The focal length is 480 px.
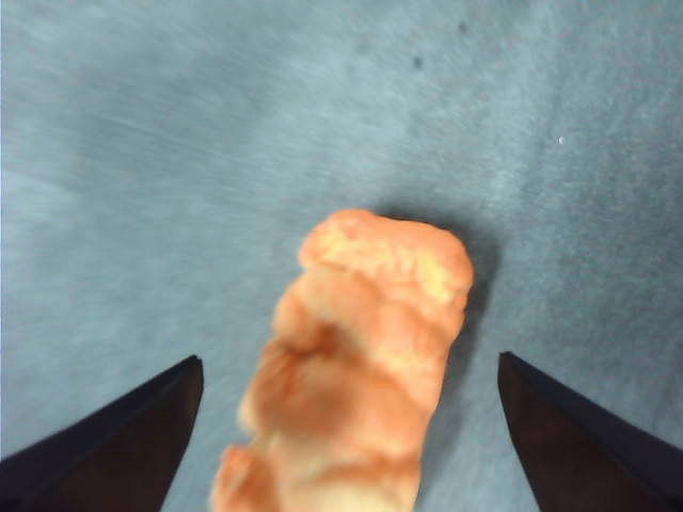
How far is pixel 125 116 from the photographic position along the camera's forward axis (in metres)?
0.213

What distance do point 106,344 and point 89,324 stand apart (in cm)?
1.2

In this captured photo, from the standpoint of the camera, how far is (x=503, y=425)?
0.527 feet

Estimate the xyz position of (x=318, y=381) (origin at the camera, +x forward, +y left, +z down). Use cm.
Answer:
(13.6, 0.9, 3.6)

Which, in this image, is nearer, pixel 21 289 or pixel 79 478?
pixel 79 478

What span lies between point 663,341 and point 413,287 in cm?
8.6

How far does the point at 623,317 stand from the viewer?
16.0cm

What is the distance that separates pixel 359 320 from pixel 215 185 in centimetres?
9.5

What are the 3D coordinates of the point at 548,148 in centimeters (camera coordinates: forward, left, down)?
(17.5, -7.2, -3.8)

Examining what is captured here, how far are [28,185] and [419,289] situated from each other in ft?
0.606

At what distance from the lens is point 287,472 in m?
0.129

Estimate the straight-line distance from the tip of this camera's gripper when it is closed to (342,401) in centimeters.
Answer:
1.5

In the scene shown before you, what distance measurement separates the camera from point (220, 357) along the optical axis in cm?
18.3

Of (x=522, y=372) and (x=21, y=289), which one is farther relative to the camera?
(x=21, y=289)

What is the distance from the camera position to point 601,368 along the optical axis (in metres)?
0.158

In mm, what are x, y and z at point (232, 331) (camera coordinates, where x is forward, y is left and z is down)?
(184, 45, 29)

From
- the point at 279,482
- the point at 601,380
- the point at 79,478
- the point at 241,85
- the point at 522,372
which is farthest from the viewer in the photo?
the point at 241,85

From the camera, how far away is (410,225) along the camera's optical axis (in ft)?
0.490

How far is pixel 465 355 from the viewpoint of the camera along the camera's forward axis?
0.167 meters

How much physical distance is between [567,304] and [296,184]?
0.109m

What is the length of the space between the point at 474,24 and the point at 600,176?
0.077m

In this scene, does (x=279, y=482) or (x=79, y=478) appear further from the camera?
(x=279, y=482)

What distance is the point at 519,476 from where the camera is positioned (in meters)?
0.157

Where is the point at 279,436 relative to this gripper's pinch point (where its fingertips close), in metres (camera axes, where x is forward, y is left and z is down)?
(0.010, 0.021, 0.021)

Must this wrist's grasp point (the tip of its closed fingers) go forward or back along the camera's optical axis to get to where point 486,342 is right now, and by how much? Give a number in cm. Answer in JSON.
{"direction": "forward", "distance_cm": 4.3}

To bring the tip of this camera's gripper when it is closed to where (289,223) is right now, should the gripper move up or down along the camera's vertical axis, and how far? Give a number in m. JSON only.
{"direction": "up", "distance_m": 0.042}

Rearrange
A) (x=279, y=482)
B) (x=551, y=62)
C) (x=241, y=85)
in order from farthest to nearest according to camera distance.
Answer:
(x=241, y=85), (x=551, y=62), (x=279, y=482)
